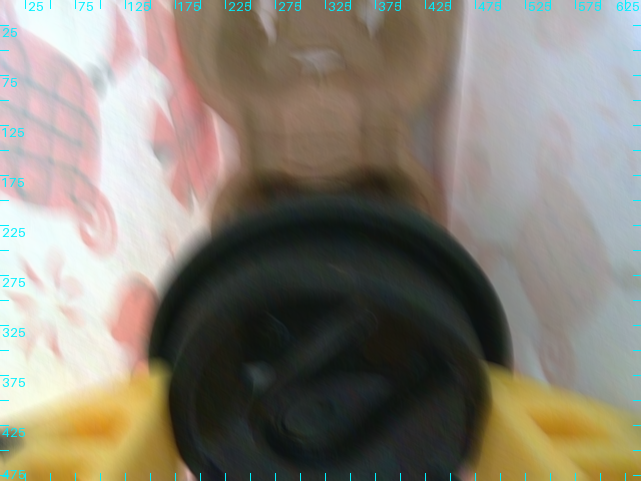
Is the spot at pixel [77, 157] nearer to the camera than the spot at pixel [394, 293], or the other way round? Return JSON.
{"value": "spot at pixel [394, 293]"}

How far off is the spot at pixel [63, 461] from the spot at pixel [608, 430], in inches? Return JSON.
{"value_in": 3.4}

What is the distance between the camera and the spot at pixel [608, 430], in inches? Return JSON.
{"value_in": 2.5}

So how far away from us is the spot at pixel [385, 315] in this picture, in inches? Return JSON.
{"value_in": 3.0}

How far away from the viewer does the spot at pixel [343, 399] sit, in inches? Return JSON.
{"value_in": 3.3}

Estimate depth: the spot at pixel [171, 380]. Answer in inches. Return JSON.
{"value_in": 3.0}

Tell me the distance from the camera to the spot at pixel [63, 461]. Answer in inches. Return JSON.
{"value_in": 2.3}

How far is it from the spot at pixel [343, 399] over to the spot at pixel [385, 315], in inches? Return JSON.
{"value_in": 0.9}

